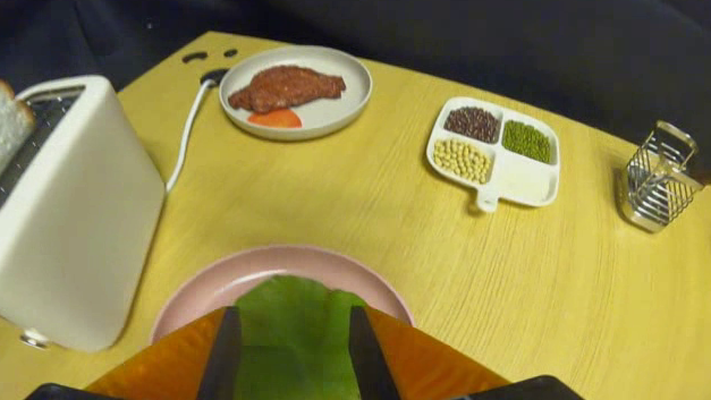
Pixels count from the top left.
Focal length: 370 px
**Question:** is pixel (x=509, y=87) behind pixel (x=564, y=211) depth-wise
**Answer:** Yes

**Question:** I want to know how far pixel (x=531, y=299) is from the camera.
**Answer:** 12 inches

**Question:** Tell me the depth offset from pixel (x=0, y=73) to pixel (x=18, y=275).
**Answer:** -13 inches

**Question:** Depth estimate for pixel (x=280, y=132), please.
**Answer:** 16 inches

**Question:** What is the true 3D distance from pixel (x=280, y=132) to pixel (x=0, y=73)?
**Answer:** 27 inches

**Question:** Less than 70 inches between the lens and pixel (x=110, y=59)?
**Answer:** Yes

